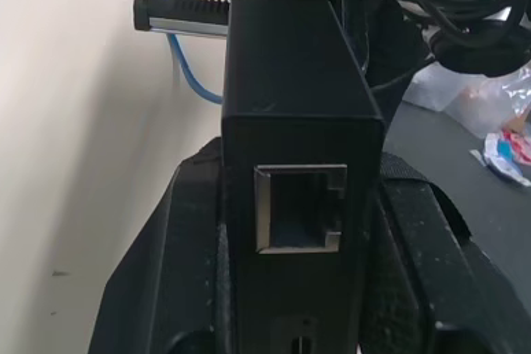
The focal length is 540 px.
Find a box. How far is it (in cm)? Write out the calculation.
Location: (295, 195)
Edges: (225, 205), (367, 205)
Span in pixels = 367 − 225 = 142 px
Physical span ≈ 1.9 cm
Distance from the camera = focal length × physical span ÷ span in pixels = 540 × 1.9 ÷ 142 = 7.2 cm
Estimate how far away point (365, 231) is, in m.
0.073
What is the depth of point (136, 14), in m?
0.185
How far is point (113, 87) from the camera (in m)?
0.315
